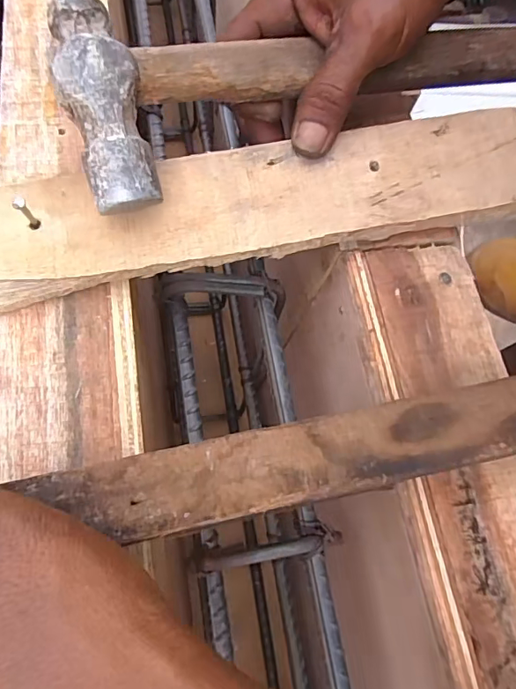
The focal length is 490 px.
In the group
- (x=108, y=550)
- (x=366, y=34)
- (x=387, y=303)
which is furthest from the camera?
(x=387, y=303)

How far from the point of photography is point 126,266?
22.7 cm

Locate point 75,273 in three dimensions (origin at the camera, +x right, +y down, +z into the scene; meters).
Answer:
(-0.086, -0.034, 0.222)

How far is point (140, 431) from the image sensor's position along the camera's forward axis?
0.227m

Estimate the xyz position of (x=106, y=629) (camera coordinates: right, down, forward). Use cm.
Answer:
(-3.7, 6.8, 12.4)

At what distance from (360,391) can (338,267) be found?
0.223 feet

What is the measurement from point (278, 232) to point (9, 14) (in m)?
0.241

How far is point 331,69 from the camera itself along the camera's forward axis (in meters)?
0.226

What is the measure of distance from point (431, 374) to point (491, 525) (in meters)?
0.069

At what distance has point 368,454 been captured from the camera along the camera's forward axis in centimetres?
20.3

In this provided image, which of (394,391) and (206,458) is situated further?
(394,391)

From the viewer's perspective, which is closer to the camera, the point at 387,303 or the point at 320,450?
the point at 320,450

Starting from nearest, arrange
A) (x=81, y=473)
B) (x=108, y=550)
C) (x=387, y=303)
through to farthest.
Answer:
(x=108, y=550)
(x=81, y=473)
(x=387, y=303)

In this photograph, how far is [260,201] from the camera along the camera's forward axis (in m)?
0.241

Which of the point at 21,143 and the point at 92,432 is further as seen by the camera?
the point at 21,143

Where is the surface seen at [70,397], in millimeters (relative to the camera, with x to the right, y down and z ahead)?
(-88, 24, 225)

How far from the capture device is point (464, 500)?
0.768ft

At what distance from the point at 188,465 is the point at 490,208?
0.201 m

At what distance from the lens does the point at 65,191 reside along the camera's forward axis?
22.5 cm

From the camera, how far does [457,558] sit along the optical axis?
0.740ft

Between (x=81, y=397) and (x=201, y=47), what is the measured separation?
17.4cm

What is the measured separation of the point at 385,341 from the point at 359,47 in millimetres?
140

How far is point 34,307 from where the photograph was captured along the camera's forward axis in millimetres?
235
